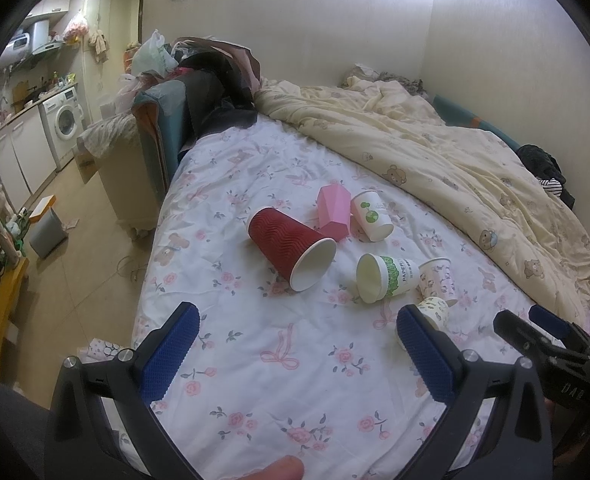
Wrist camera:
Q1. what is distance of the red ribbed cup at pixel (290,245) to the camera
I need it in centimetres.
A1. 30.1 centimetres

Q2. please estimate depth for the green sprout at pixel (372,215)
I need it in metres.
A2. 0.410 metres

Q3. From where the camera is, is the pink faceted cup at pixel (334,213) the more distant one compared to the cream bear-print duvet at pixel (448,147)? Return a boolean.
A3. false

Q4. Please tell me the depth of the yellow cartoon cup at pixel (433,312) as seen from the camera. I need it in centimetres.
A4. 25.5 centimetres

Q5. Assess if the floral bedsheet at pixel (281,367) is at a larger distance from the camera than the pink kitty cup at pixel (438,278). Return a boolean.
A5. false

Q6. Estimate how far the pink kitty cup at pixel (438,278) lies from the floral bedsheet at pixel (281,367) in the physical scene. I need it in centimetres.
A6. 26.3 centimetres

